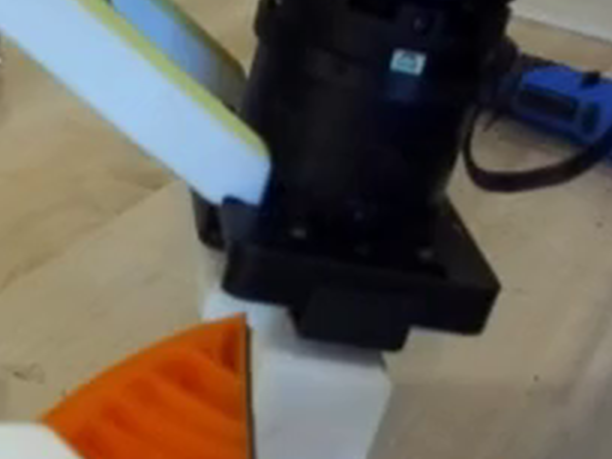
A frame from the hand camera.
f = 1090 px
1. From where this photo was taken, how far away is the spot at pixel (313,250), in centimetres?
approx. 24.6 cm
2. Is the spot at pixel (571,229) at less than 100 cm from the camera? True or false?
true
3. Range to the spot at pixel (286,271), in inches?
approx. 9.6 in
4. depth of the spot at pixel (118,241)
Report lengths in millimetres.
approx. 498 mm
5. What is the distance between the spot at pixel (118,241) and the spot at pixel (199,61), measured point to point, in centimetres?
approx. 21.7 cm
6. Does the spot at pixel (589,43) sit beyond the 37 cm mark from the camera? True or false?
true
